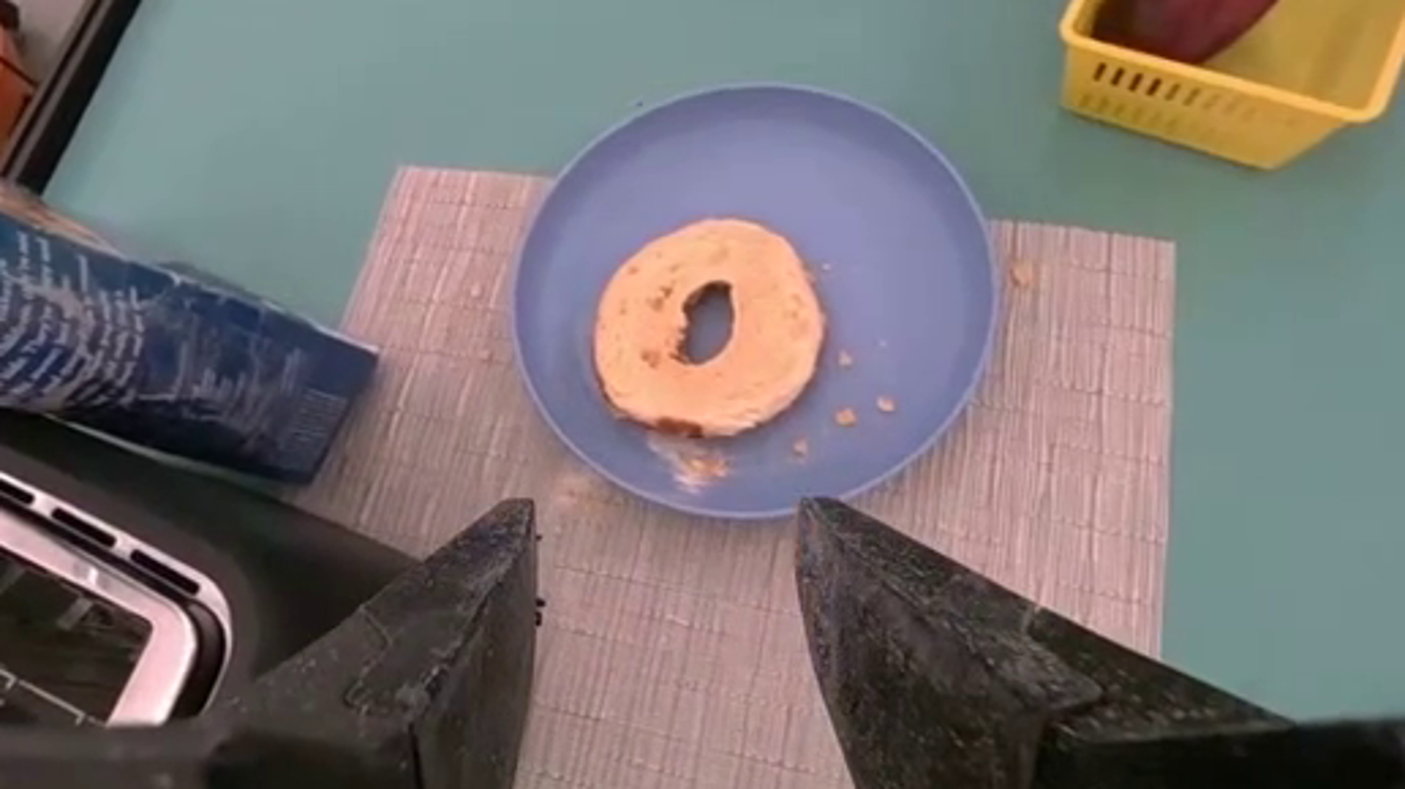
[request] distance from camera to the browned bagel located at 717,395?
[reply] Roughly 35.0 cm from the viewpoint.
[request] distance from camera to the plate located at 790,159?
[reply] Roughly 39.4 cm from the viewpoint.
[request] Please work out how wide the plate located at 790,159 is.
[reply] Roughly 19.5 cm.
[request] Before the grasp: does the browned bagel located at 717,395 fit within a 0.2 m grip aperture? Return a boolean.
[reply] true
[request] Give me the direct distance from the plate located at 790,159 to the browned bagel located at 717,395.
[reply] Roughly 12.0 cm.
